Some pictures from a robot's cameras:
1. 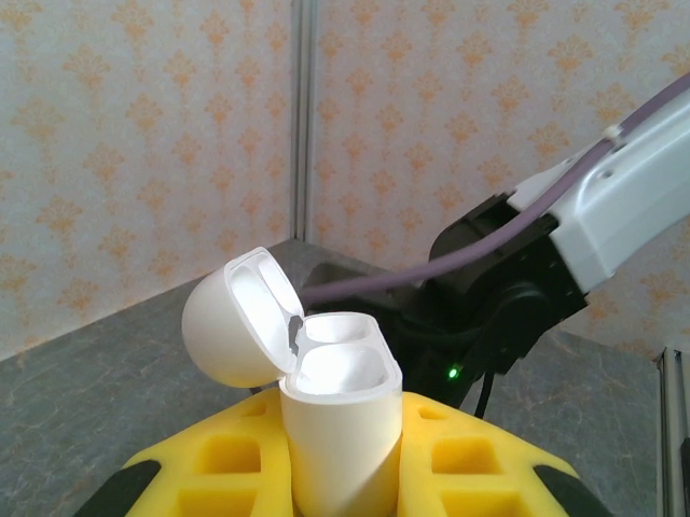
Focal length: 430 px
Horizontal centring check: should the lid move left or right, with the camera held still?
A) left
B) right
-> B
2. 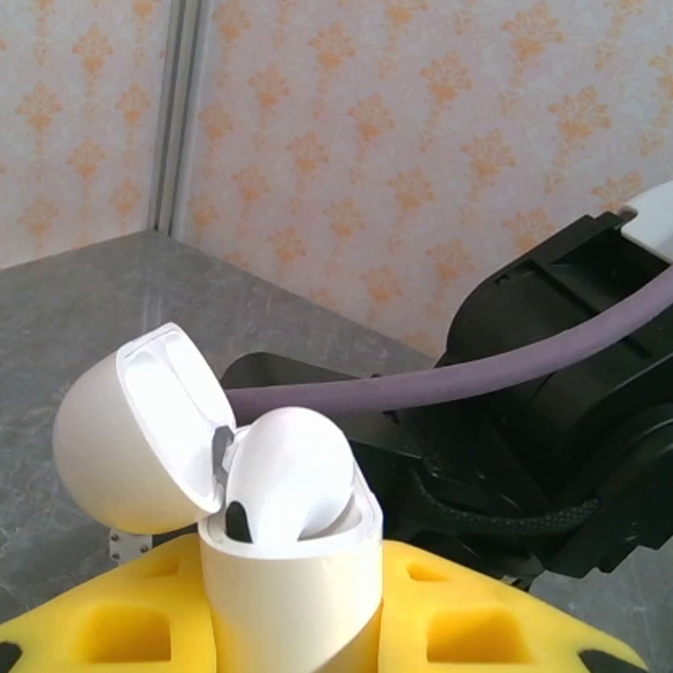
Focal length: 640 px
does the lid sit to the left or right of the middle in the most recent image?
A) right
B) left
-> B
